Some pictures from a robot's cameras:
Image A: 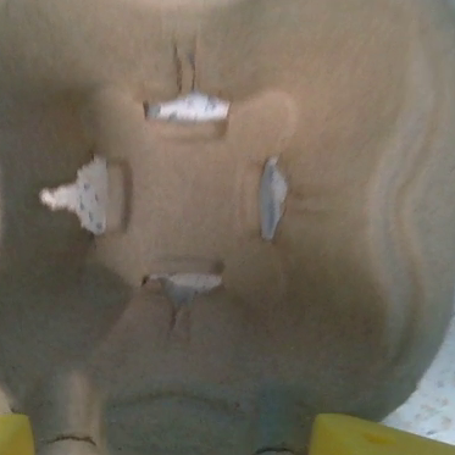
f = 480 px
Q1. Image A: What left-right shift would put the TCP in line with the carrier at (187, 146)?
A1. 0.5 cm right

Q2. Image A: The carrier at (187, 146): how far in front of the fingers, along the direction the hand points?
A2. roughly 6.0 cm

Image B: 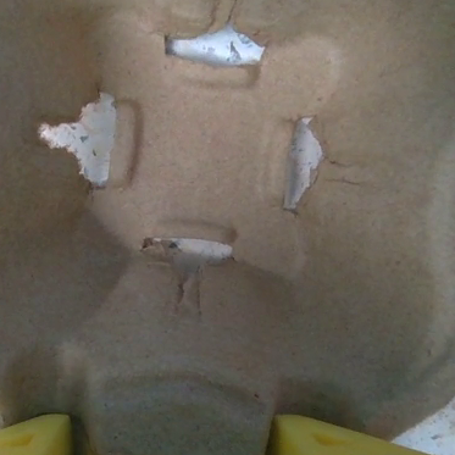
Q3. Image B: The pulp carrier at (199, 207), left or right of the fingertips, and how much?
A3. 0.7 cm right

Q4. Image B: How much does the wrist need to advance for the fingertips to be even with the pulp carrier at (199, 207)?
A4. roughly 4.2 cm

